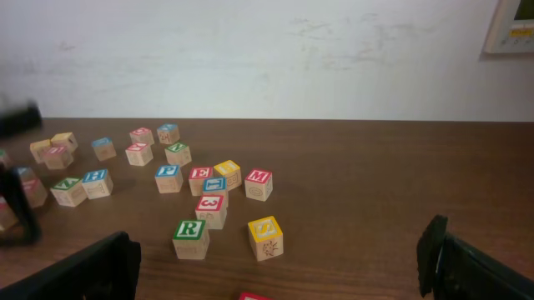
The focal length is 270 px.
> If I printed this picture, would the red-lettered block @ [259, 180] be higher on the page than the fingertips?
yes
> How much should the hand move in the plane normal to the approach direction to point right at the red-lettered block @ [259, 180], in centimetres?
0.9 left and 12.3 down
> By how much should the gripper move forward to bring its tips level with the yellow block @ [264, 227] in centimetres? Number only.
16.0
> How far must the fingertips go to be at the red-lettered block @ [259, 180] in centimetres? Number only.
27.9
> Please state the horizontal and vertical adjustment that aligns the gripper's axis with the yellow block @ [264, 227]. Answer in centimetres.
0.2 left and 12.9 down
